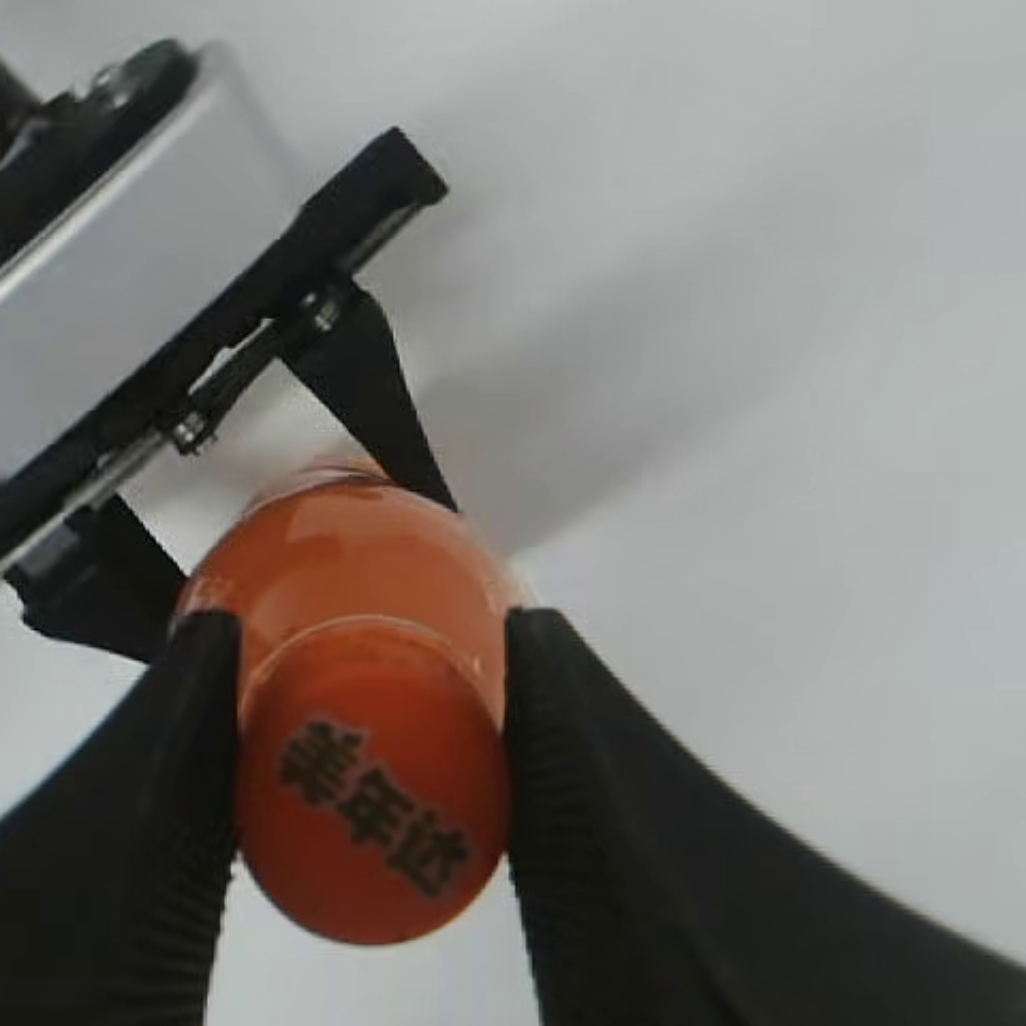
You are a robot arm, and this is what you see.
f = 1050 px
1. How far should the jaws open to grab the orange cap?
1.1 inches
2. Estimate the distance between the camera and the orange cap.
4.1 inches
